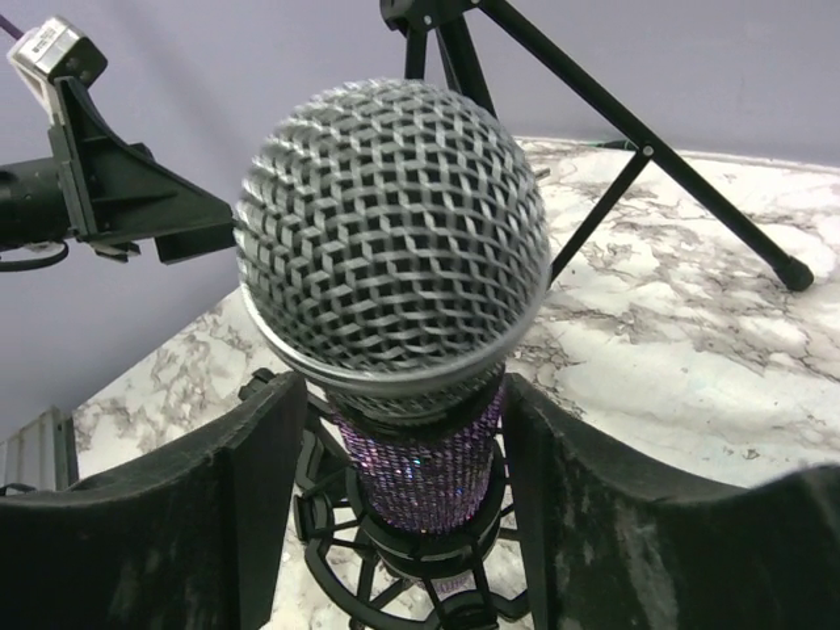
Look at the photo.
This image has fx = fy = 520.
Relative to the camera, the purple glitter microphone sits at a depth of 7.8 cm.
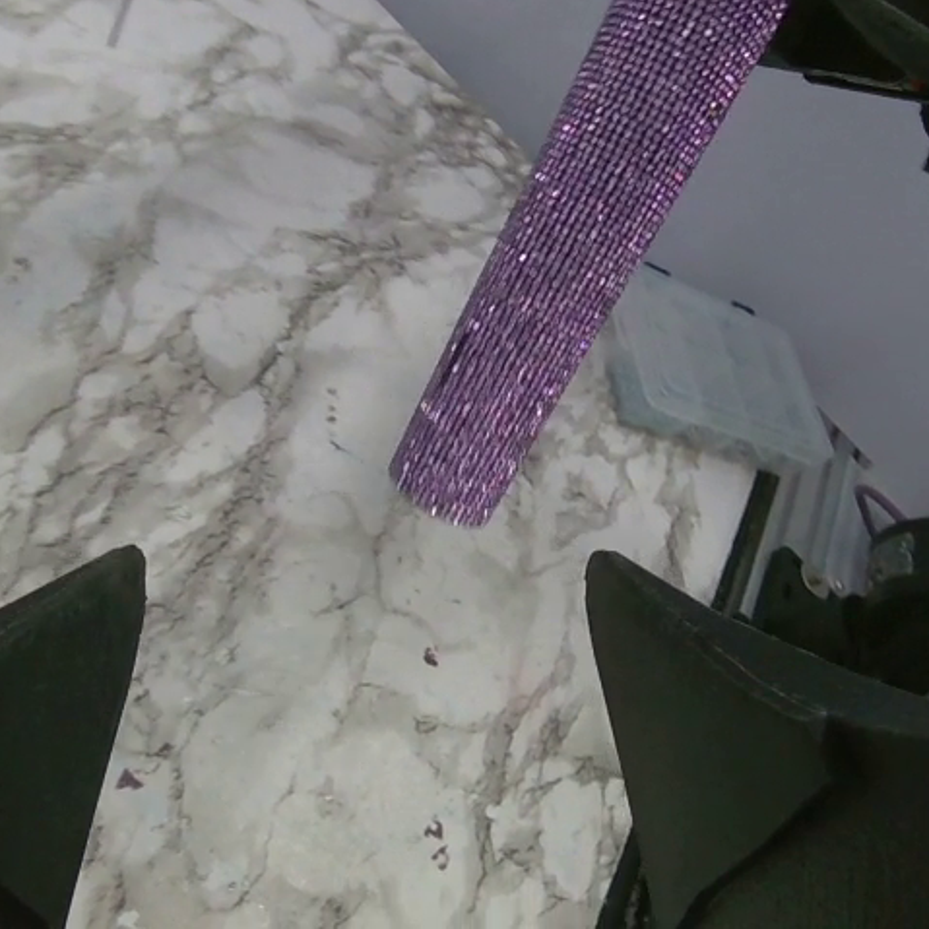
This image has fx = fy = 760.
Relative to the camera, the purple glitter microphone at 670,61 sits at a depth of 18.2 cm.
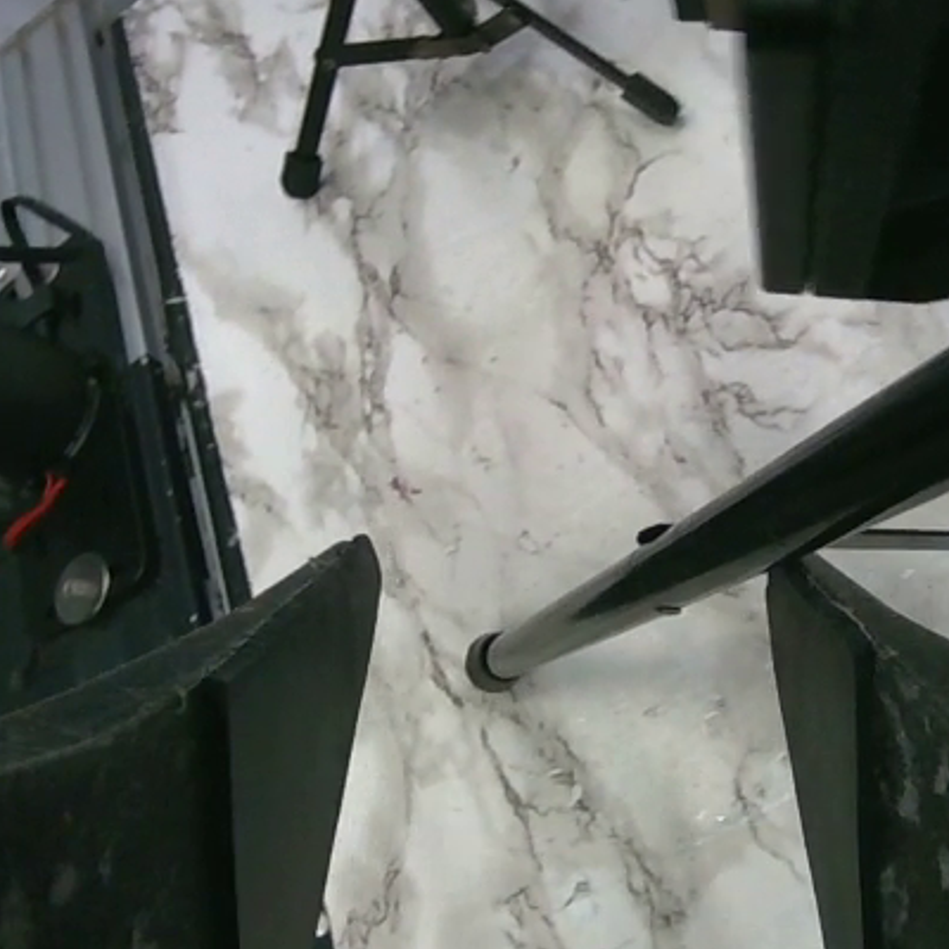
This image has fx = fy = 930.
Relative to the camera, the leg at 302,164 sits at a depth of 39.9 cm.
